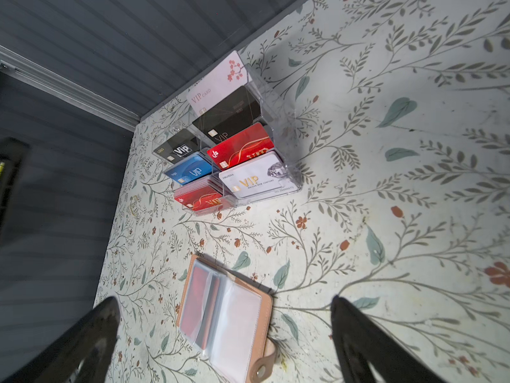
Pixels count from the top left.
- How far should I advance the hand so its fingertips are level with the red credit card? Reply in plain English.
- The fingertips would draw even with the red credit card after a forward move of 0.144m.
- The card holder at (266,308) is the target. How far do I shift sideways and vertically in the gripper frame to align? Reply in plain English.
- Aligning the claw with the card holder at (266,308) in the end effector's frame takes 0.046m to the right and 0.129m down.
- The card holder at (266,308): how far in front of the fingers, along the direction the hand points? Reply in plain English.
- Projected onto the approach axis, the distance from the fingertips to the card holder comes to 0.091m.
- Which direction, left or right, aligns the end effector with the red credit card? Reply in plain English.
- Relative to the end effector, the red credit card falls on the left.
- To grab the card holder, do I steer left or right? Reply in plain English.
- Horizontally, the card holder is offset from the gripper to the right.
